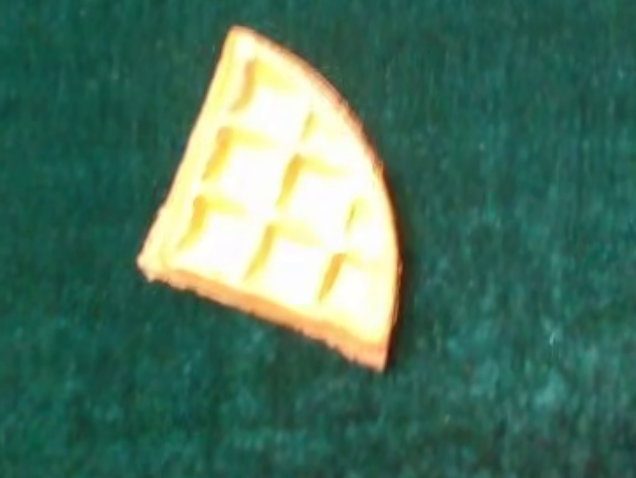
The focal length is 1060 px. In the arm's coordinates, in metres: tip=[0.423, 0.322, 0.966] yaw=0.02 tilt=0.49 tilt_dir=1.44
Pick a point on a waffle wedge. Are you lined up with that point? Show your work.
Waffle wedge: pixel (280, 204)
Where the gripper would land: (194, 235)
Gap right in the image: about 0.027 m
Gap up in the image: about 0.009 m
Image right, in the arm's axes = (cos(yaw), sin(yaw)) = (cos(0.02), sin(0.02)) = (1.000, 0.020)
Image up, in the arm's axes = (-sin(yaw), cos(yaw)) = (-0.020, 1.000)
Move = gap right * image right + gap up * image up = 0.027 * (1.000, 0.020) + 0.009 * (-0.020, 1.000) = (0.027, 0.010) m
New position = tip + move = (0.423, 0.322) + (0.027, 0.010) = (0.450, 0.332) m
Distance to move = sqrt(0.027^2 + 0.010^2) = 0.029 m
Lined up (within 0.02 m)? 0.029 >= 0.02, so no
